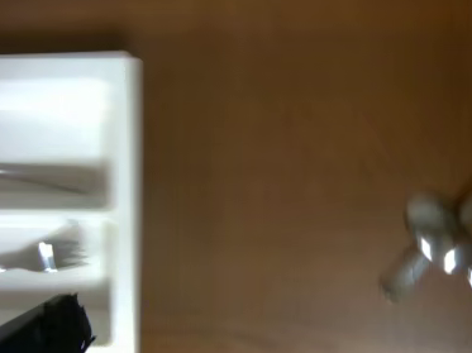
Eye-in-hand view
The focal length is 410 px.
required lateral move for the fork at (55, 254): left
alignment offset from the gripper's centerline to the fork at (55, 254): left 19.3 centimeters; down 14.4 centimeters
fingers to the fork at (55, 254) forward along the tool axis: 21.5 centimeters
